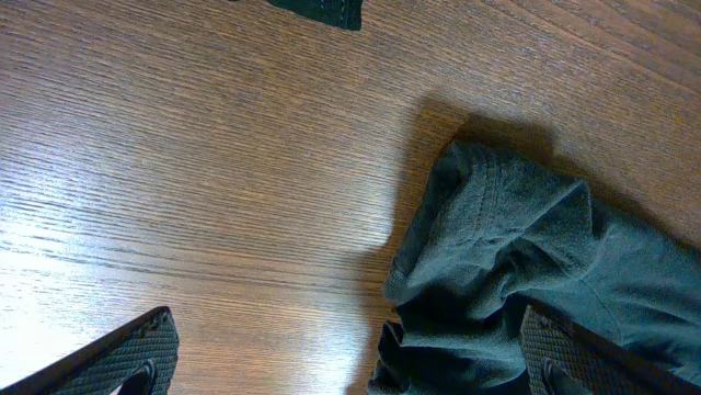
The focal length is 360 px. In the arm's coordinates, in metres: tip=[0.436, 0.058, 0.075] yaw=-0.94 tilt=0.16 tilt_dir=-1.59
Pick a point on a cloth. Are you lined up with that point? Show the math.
Cloth: at (468, 290)
Spot straight below the gripper: (327, 177)
Gap right in the image: about 0.074 m
Gap up in the image: about -0.065 m
Image right, in the arm's axes = (cos(yaw), sin(yaw)) = (cos(-0.94), sin(-0.94)) = (0.590, -0.808)
Image up, in the arm's axes = (-sin(yaw), cos(yaw)) = (0.808, 0.590)
Move = gap right * image right + gap up * image up = 0.074 * (0.590, -0.808) + (-0.065) * (0.808, 0.590) = (-0.009, -0.098) m
Target = tip + move = (0.436, 0.058) + (-0.009, -0.098) = (0.427, -0.040) m
Length of the move = sqrt((-0.009)^2 + (-0.098)^2) = 0.098 m
Lined up (within 0.02 m)? 0.098 >= 0.02, so no
